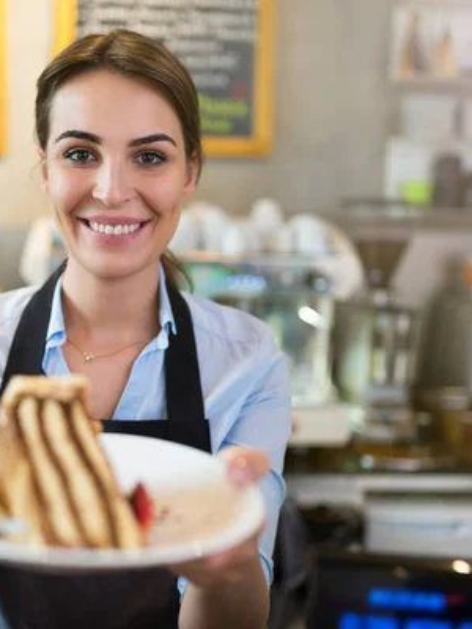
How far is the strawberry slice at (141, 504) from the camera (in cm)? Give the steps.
Edge pixels: (134, 486), (151, 527)
Physical size ≈ 3.7 cm
Size in pixels = √((151 - 134)² + (527 - 486)²) = 44 px
Focal length ≈ 900 px
Depth = focal length · physical size / size in pixels = 900 · 3.7 / 44 = 75.7 cm
